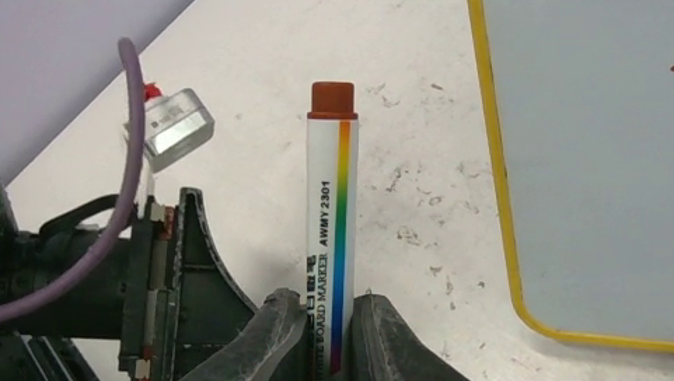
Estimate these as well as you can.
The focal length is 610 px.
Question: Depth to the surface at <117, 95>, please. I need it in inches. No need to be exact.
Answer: approx. 28 in

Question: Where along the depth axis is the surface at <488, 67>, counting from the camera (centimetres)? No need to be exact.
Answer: approx. 26 cm

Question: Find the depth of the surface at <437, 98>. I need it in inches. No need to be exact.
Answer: approx. 19 in

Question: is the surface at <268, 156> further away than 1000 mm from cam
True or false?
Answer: false

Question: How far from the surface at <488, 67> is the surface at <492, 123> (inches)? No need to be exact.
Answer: approx. 1 in

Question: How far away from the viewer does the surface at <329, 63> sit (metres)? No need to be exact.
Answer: approx. 0.57 m

